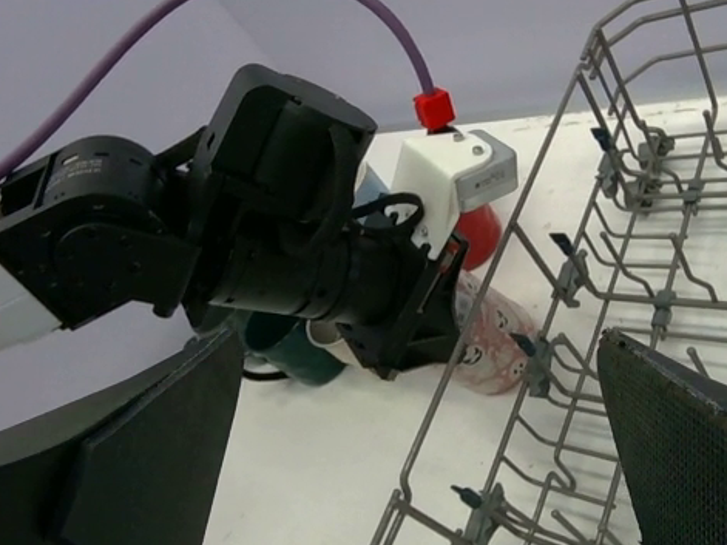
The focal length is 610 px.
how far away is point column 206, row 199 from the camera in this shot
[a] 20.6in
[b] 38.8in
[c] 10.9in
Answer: [c] 10.9in
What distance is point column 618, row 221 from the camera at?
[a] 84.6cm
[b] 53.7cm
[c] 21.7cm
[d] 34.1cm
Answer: [b] 53.7cm
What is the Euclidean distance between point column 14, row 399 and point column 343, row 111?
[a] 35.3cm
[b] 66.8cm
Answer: [b] 66.8cm
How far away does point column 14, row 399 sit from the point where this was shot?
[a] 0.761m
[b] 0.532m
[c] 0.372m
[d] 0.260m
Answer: [a] 0.761m
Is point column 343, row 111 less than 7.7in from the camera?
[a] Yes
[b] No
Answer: [b] No
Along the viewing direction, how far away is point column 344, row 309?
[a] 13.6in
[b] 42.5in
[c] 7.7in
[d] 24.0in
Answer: [a] 13.6in
